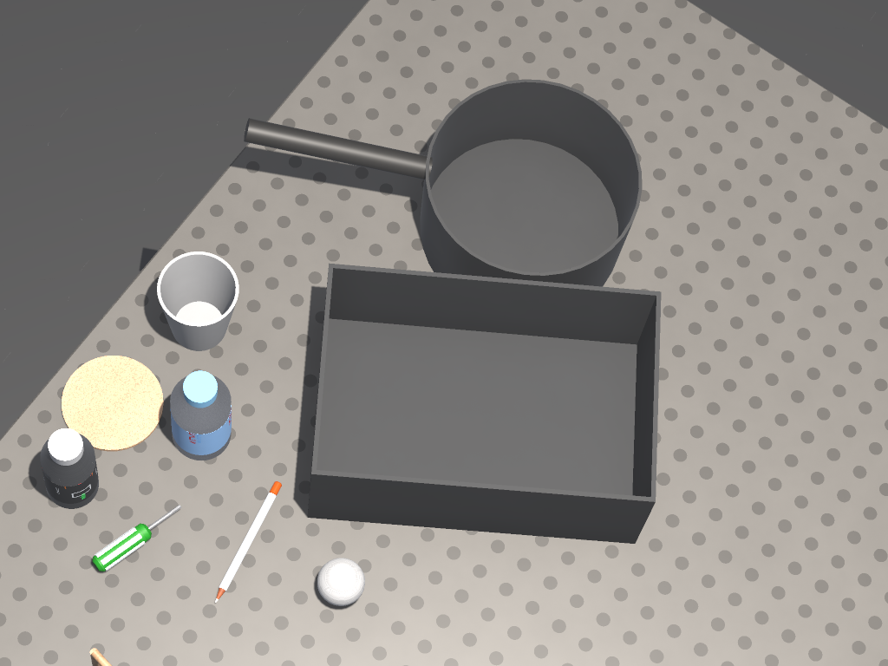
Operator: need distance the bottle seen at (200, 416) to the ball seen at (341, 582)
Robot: roughly 0.19 m
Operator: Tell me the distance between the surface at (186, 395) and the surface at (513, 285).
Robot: roughly 0.31 m
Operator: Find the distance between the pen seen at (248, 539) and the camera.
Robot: roughly 2.25 m
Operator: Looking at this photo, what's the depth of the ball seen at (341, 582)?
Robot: roughly 2.21 m
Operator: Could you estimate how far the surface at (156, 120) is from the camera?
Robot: roughly 3.34 m
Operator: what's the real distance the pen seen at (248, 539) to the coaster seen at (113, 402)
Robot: roughly 0.18 m
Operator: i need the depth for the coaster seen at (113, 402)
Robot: roughly 2.29 m
